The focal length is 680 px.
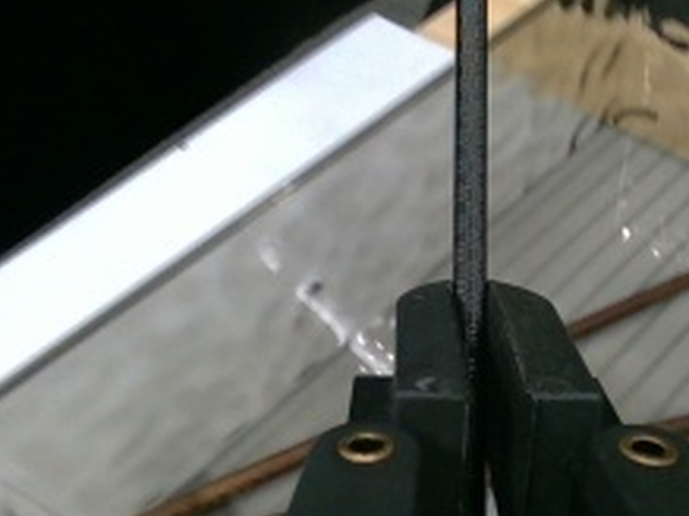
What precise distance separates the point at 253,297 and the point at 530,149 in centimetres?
11.8

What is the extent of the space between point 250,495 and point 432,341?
0.447 feet

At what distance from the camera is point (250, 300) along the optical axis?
194mm

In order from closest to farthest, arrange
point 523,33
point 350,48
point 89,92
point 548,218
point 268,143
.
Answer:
point 523,33 < point 548,218 < point 268,143 < point 350,48 < point 89,92

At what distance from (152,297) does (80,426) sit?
0.039m

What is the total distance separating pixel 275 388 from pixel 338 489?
0.162 meters

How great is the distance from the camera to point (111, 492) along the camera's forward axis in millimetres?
195

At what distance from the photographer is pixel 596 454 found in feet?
0.218

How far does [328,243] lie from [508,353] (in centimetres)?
12.5

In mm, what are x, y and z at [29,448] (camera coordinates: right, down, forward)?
(-75, 46, 168)

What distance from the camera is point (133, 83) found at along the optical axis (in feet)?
1.320

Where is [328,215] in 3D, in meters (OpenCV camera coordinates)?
(-0.004, -0.012, 0.196)

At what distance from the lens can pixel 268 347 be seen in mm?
211

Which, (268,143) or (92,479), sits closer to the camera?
(92,479)

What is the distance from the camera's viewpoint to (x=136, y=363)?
179mm

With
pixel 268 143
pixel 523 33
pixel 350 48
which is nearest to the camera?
pixel 523 33

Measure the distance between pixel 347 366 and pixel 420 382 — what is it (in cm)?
15.2

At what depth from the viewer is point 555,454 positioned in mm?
72

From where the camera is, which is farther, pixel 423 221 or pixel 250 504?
pixel 423 221

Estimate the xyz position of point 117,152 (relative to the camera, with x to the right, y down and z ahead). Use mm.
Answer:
(-130, -60, 408)

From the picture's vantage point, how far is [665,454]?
6.6 cm

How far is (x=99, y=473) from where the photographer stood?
7.44 inches

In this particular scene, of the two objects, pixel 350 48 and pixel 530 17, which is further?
pixel 350 48
